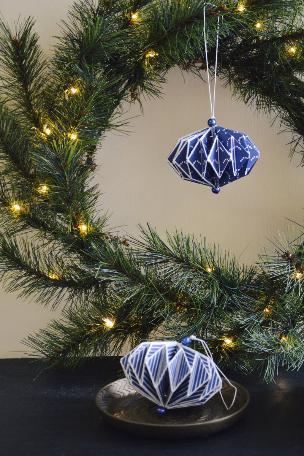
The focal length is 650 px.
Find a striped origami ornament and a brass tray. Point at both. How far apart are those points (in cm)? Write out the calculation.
Striped origami ornament: at (172, 373), depth ≈ 53.9 cm
Brass tray: at (173, 419), depth ≈ 55.8 cm
Gap across the image ≈ 4.4 cm
Depth gap = 55.8 − 53.9 = 1.9 cm
Total distance = √(gap across the image² + depth gap²) = √(4.4² + 1.9²) = 4.8 cm
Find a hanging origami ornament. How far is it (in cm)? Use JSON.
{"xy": [214, 150], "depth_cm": 56.4}
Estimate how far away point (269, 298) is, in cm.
60.0
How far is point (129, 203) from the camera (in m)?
0.768
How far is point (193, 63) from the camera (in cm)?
70.8
